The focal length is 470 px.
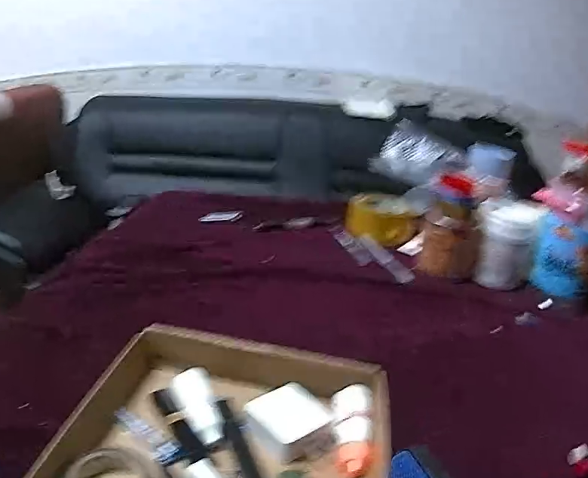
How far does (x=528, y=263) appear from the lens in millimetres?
598

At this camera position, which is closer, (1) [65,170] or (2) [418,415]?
(2) [418,415]

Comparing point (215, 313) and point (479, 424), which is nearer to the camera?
point (479, 424)

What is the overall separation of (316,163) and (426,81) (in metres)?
0.614

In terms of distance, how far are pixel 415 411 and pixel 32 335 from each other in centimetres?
35.8

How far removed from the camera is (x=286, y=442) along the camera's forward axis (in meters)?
0.285

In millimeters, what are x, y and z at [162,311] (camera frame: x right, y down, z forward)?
(-135, 74, 457)

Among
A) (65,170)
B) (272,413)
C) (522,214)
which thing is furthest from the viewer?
(65,170)

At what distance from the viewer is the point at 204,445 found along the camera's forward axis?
0.923 feet

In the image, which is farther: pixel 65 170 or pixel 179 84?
pixel 179 84

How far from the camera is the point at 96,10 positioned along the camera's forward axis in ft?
5.375

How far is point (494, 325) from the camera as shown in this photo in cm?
51.6

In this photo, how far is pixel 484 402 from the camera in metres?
0.383

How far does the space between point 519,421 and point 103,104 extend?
1.707 m

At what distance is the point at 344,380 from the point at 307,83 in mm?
1567

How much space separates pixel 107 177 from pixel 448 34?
1.425 m

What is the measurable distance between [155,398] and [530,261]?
1.744 feet

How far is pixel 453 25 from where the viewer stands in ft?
5.360

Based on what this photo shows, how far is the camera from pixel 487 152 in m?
0.671

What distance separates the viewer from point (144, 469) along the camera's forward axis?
24.8cm

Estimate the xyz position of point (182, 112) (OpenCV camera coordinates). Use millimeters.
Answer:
(-381, -466, 1600)

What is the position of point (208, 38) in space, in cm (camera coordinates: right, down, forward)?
(-29.5, -80.1, 169.2)

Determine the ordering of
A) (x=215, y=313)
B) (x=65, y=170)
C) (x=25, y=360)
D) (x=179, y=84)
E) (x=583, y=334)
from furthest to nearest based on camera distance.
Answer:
1. (x=179, y=84)
2. (x=65, y=170)
3. (x=583, y=334)
4. (x=215, y=313)
5. (x=25, y=360)
